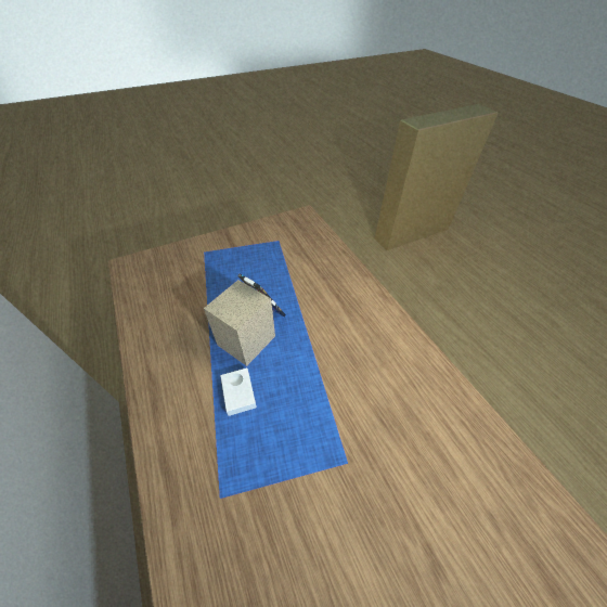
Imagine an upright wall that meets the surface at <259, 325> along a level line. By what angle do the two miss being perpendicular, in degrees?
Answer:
90
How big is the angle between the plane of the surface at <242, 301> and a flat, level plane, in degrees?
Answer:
0
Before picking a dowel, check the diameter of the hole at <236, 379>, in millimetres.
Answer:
25
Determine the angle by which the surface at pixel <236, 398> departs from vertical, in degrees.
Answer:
90
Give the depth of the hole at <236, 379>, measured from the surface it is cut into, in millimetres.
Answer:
13
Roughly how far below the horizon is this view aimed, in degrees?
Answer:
50
